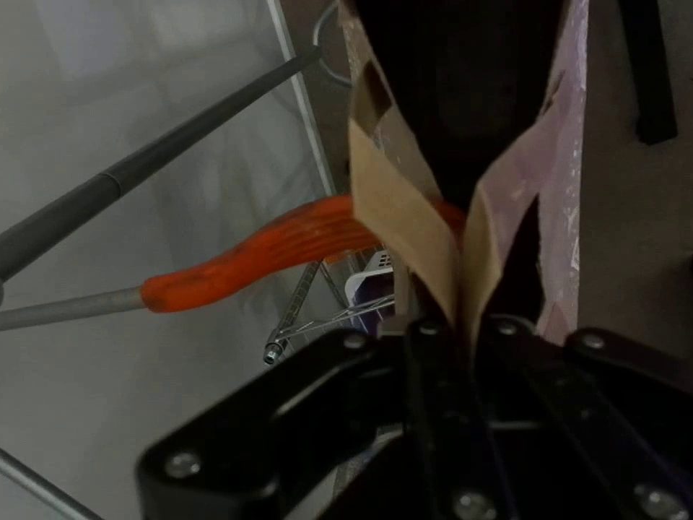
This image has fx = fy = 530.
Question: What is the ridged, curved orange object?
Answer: It appears to be a grip fitted over the end of a grey rod.

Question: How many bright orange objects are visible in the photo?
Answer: There is one bright orange object visible.

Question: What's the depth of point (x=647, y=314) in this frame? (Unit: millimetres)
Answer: 1668 mm.

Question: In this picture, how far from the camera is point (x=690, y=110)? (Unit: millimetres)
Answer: 1371 mm.

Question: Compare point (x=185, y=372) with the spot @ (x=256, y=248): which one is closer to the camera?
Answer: The spot @ (x=256, y=248).

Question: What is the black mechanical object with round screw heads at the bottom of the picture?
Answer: The robot's gripper.

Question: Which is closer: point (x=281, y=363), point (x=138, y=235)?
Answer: Point (x=281, y=363).

